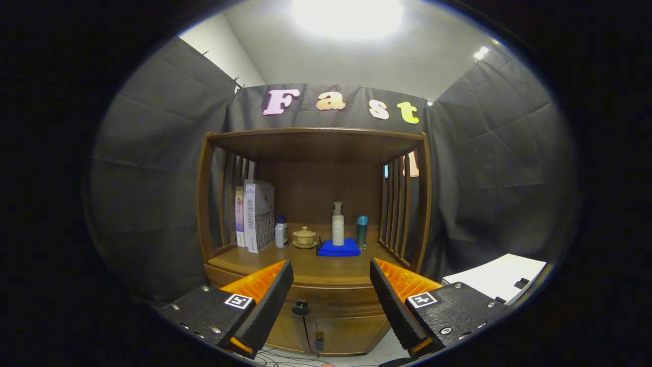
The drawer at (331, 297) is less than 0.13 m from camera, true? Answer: No
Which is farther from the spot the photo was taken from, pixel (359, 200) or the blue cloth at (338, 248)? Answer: Pixel (359, 200), I'd say.
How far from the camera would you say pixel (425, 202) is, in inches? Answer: 12.2 in from the camera.
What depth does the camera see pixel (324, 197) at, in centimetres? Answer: It's 66.5 cm away.
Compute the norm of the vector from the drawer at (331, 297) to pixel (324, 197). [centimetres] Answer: Approximately 43.9 cm.
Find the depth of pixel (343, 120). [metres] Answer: It's roughly 1.053 m from the lens.
